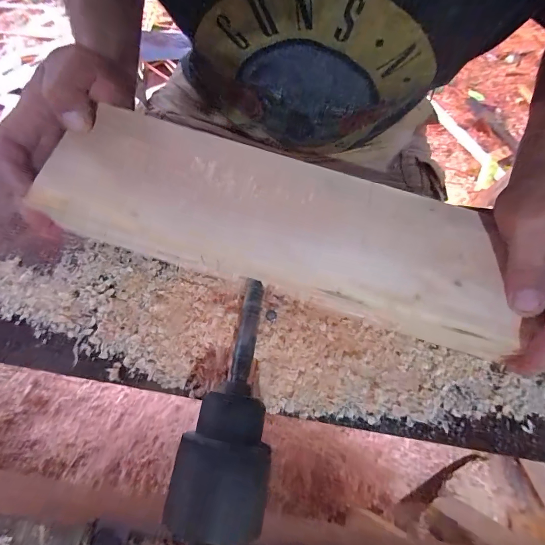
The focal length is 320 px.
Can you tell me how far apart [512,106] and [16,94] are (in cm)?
216.3

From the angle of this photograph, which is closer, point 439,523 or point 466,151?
point 439,523

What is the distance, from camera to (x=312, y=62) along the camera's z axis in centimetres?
27.5

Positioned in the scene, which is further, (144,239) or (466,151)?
(466,151)

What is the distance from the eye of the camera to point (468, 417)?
26.7 centimetres

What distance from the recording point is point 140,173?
262mm

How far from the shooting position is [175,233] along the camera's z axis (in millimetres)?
248

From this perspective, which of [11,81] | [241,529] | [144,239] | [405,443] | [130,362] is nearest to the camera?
[241,529]

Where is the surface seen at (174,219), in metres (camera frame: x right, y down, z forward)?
(-0.076, -0.041, 0.251)

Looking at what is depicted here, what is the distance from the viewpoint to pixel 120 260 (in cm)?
31.3

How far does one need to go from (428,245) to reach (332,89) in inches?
6.59

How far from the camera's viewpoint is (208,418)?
227 millimetres

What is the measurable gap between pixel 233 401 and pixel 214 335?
0.192ft

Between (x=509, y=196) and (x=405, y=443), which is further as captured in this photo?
(x=405, y=443)

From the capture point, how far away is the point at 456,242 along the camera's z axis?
0.848 ft

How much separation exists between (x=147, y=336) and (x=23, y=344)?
109 millimetres

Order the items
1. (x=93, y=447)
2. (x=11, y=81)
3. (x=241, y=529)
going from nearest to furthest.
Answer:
(x=241, y=529) → (x=93, y=447) → (x=11, y=81)

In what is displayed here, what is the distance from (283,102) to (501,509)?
1036 millimetres

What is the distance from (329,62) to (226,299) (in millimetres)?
220

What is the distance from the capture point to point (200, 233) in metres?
0.250

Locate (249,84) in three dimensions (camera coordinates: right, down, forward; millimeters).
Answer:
(-24, -193, 329)

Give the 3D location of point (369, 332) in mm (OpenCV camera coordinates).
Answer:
(86, 54, 285)

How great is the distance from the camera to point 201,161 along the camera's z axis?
0.865ft
